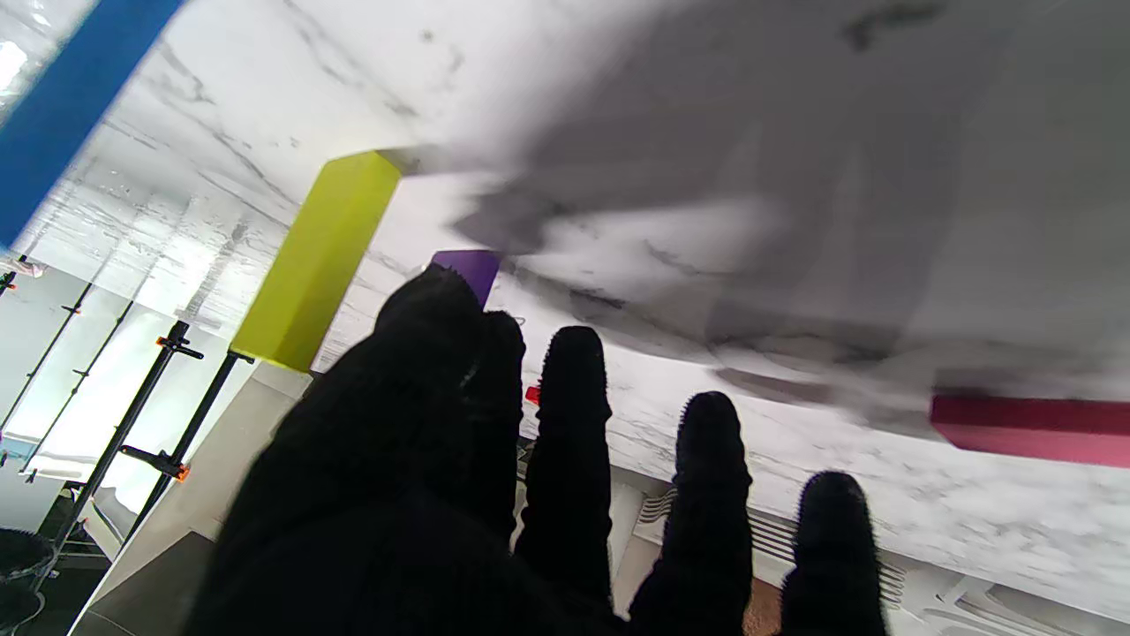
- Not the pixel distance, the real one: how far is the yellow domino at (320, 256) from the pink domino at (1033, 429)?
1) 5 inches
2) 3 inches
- 1)
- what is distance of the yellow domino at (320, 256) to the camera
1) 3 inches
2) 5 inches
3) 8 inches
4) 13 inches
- 1)
